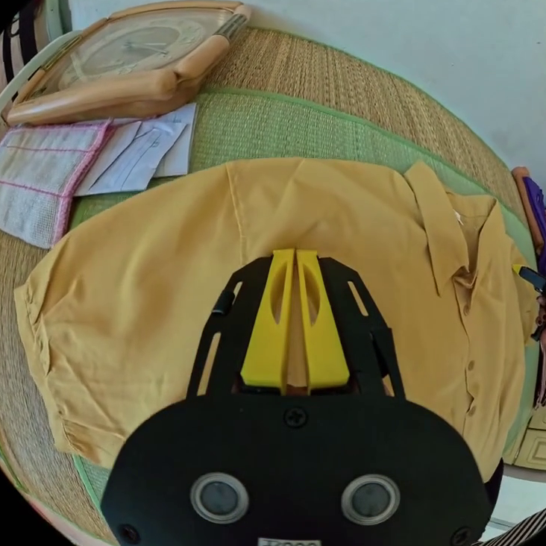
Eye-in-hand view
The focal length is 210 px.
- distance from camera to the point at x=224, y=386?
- 6 cm
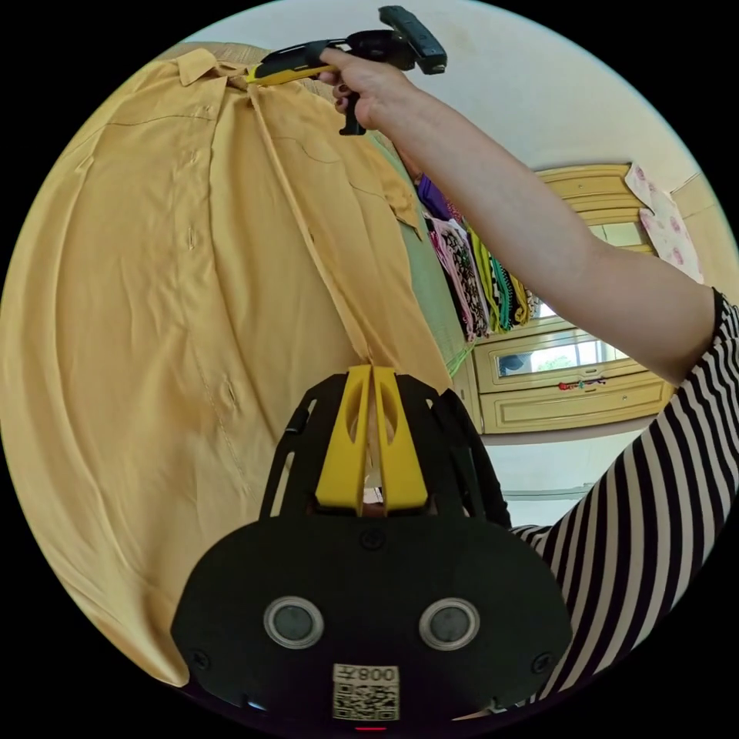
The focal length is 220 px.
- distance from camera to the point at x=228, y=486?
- 13 cm
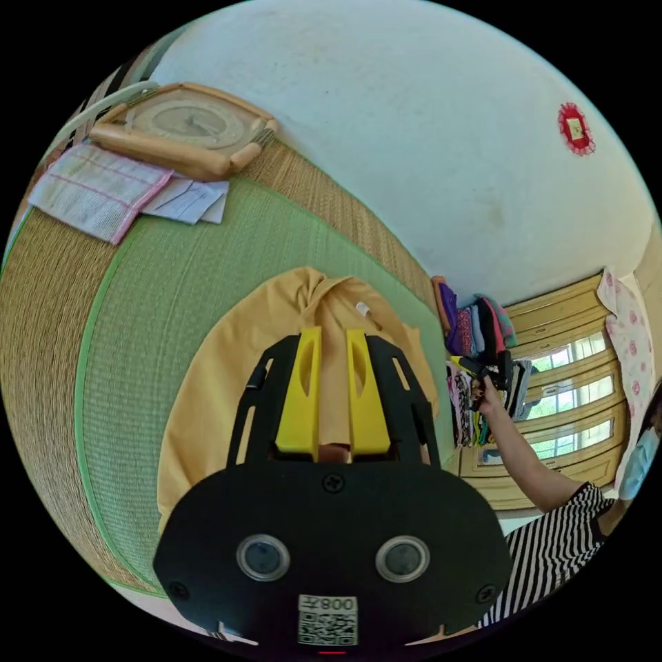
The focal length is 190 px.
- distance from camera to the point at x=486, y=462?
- 142 cm
